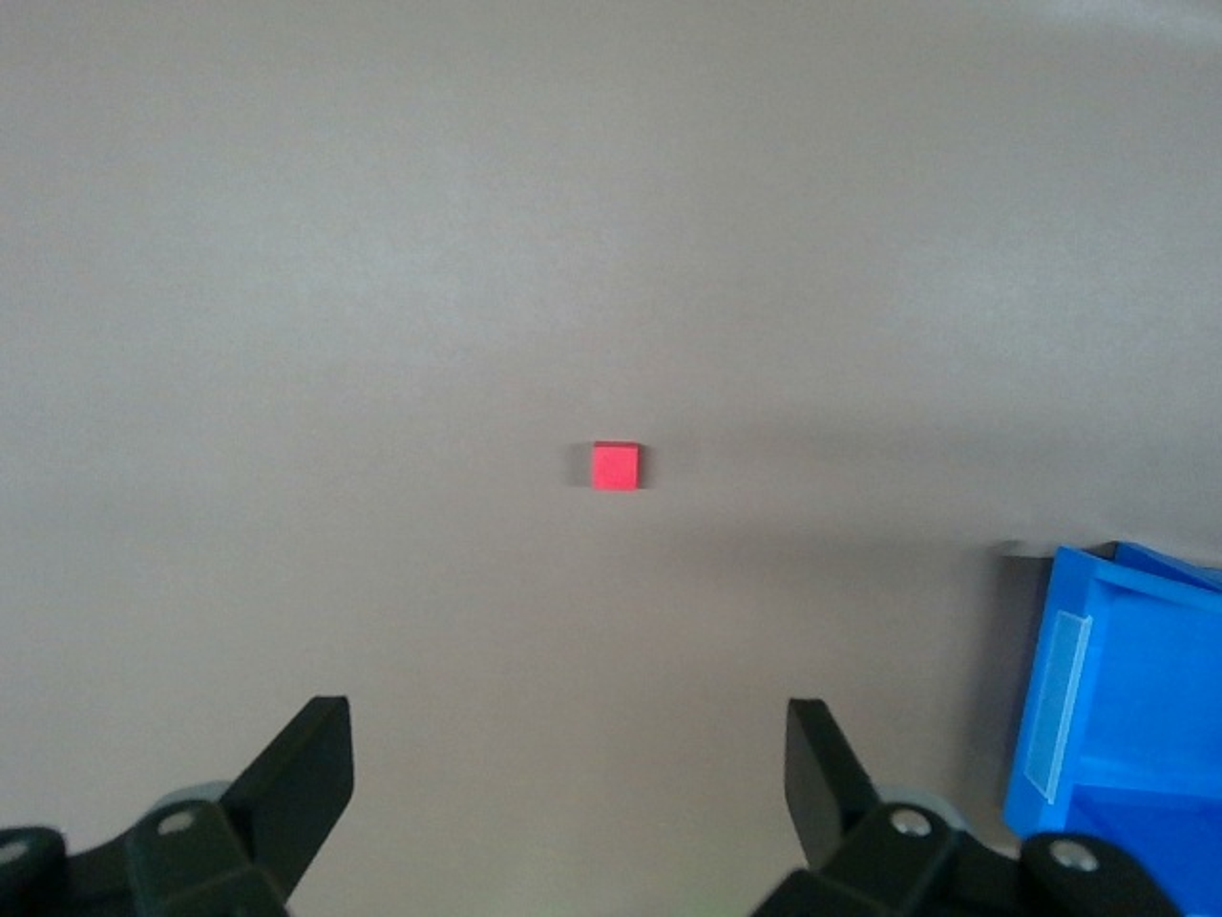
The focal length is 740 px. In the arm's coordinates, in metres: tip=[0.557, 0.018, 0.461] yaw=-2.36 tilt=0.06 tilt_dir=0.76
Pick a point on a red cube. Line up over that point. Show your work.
Red cube: at (613, 469)
Going straight down, the gripper lands at: (637, 493)
Error right in the image ≈ -0.018 m
Error up in the image ≈ 0.023 m
Image right, in the arm's axes = (cos(yaw), sin(yaw)) = (cos(-2.36), sin(-2.36)) = (-0.710, -0.704)
Image up, in the arm's axes = (-sin(yaw), cos(yaw)) = (0.704, -0.710)
Move = error right × image right + error up × image up = -0.018 × (-0.710, -0.704) + 0.023 × (0.704, -0.710) = (0.029, -0.004) m
Goal = tip + move = (0.557, 0.018) + (0.029, -0.004) = (0.586, 0.014) m
Length of the move = √(0.029² + (-0.004)²) = 0.029 m
Lined up already (within 0.02 m)? 0.029 ≥ 0.02, so no
